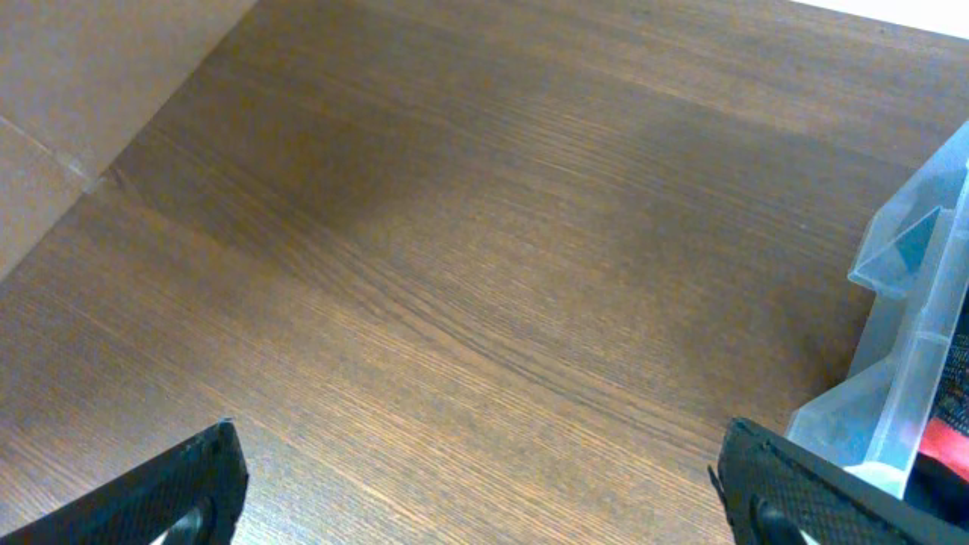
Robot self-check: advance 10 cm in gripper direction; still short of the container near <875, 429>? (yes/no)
No.

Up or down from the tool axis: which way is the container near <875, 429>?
It's down.

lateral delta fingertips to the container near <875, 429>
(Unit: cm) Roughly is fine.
About 15 cm to the right.

